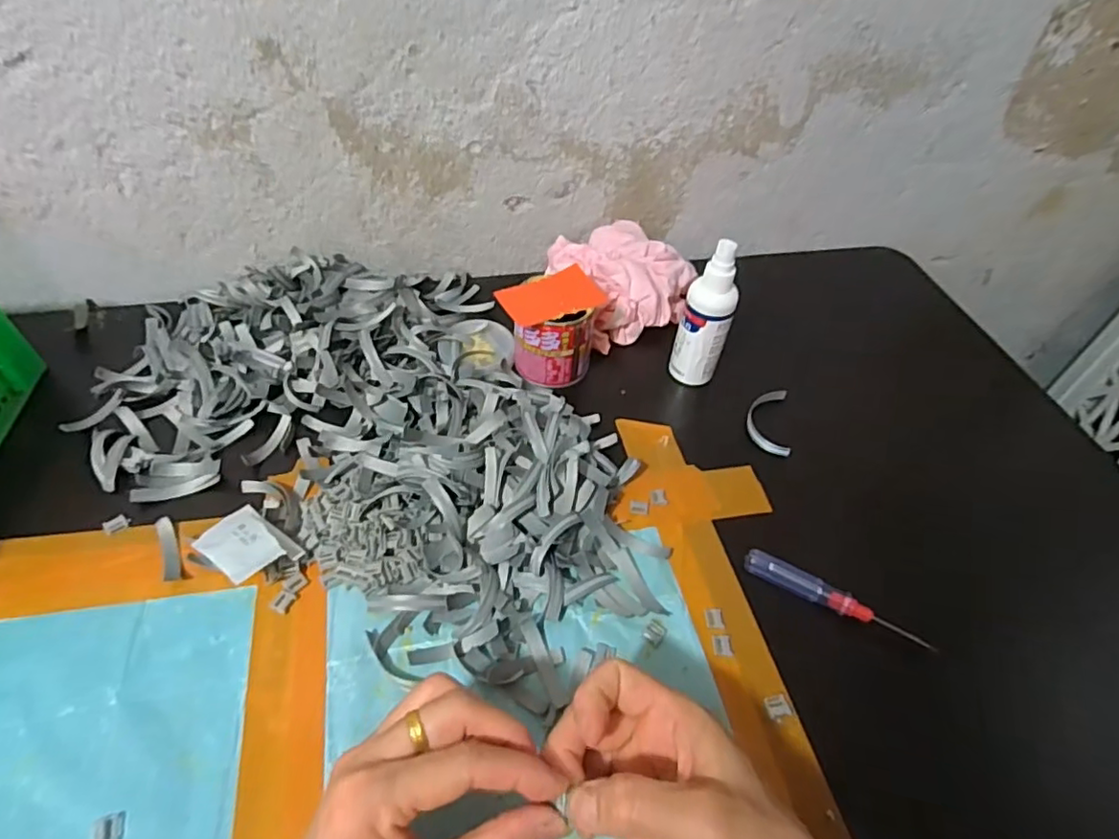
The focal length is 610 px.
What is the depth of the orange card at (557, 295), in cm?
49.0
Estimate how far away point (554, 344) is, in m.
0.477
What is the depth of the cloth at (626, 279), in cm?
57.8
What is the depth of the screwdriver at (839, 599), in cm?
39.7
